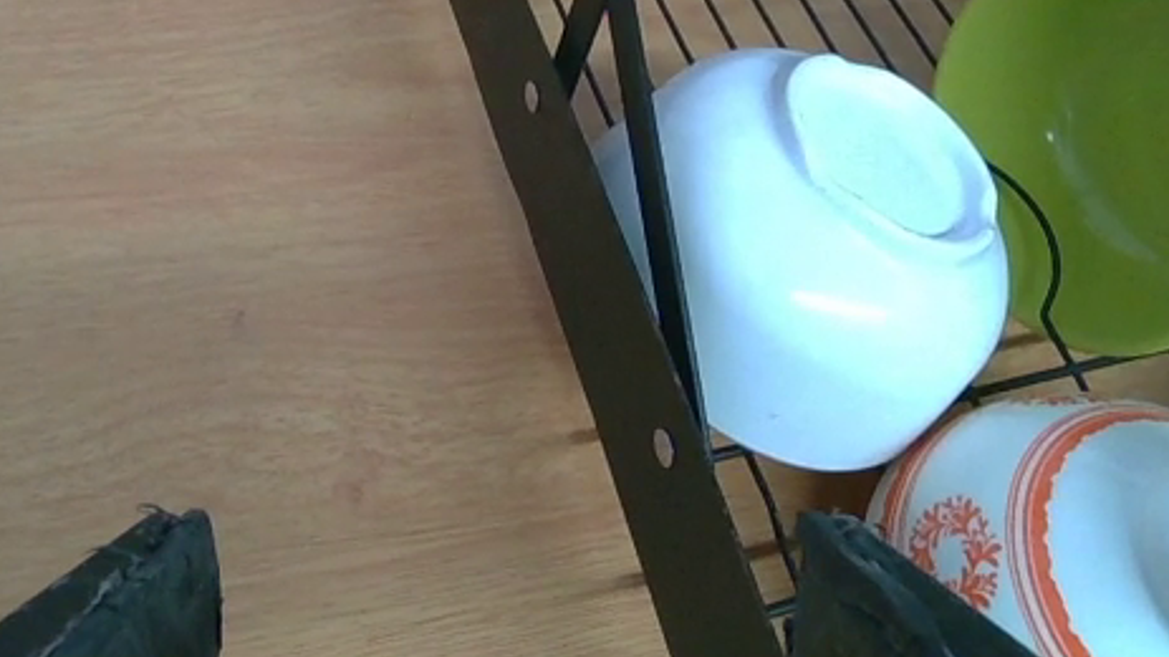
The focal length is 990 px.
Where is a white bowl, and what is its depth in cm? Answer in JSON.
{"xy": [842, 253], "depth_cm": 20.6}
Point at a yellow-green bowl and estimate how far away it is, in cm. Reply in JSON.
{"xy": [1127, 66], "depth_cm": 28.2}
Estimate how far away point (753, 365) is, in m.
0.21
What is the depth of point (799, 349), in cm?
20.7
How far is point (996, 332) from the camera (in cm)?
22.7
